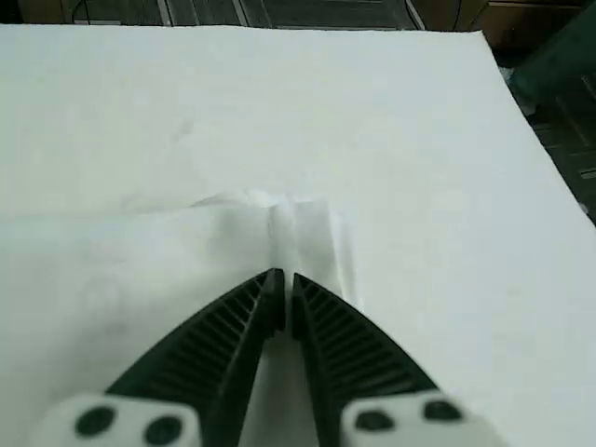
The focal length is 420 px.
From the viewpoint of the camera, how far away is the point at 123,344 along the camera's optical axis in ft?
0.465

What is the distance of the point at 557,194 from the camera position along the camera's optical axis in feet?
0.953

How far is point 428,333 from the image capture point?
22.0 cm

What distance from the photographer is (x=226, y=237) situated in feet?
0.519

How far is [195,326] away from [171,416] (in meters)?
0.031

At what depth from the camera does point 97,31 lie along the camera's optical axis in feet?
0.789

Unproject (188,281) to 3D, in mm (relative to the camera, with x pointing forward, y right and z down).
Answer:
(152, -43, 21)

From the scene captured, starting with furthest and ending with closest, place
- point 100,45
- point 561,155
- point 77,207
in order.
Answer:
1. point 561,155
2. point 100,45
3. point 77,207

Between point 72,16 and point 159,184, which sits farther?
point 72,16

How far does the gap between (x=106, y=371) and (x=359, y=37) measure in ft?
0.877

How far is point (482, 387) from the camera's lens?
215mm

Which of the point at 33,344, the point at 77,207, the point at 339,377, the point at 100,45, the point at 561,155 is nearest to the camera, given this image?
the point at 339,377

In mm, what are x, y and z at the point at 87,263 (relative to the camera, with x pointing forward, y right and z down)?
(148, -77, 14)

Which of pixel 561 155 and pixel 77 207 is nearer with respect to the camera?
pixel 77 207

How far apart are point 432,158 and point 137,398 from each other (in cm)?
23.9

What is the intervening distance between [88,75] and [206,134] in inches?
2.74

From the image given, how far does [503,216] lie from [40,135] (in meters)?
0.266

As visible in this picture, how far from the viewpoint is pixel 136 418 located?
0.222ft

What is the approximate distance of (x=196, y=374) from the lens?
0.083m

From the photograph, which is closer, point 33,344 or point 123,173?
point 33,344

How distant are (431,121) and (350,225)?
0.353 ft

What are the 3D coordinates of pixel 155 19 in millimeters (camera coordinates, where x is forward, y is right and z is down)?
(1150, -413, -558)

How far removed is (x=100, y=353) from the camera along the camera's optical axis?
0.139 m
